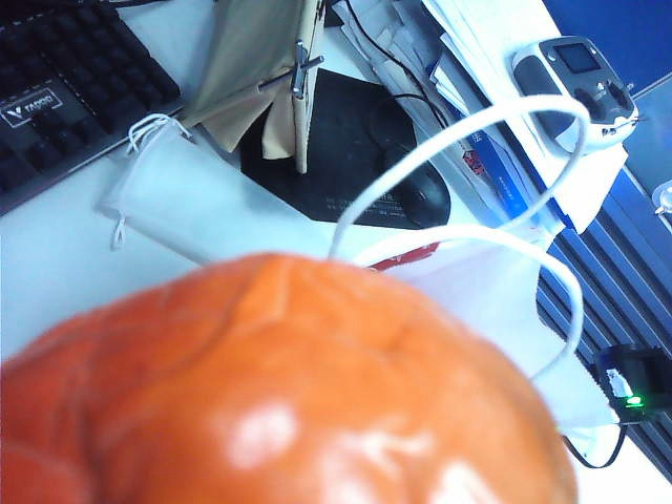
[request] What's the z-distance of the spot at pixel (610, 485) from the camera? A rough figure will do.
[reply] Close to 62 centimeters.
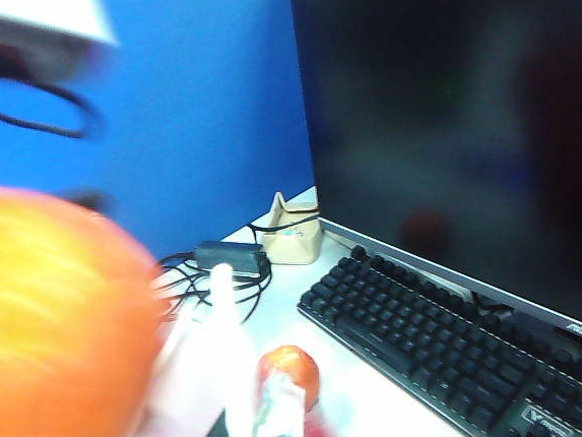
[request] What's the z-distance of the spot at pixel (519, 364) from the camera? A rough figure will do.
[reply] Close to 49 centimeters.
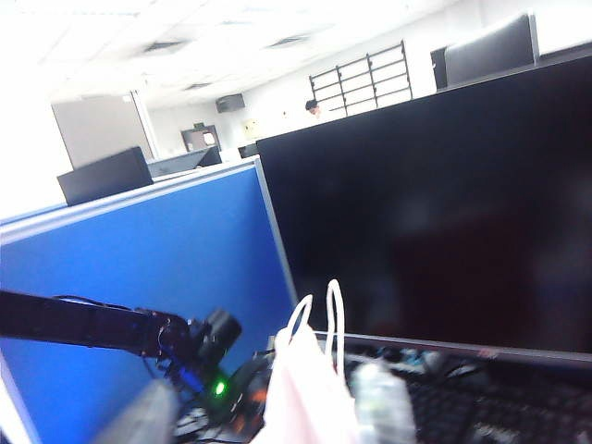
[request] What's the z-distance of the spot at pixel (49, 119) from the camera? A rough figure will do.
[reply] Close to 291 centimeters.
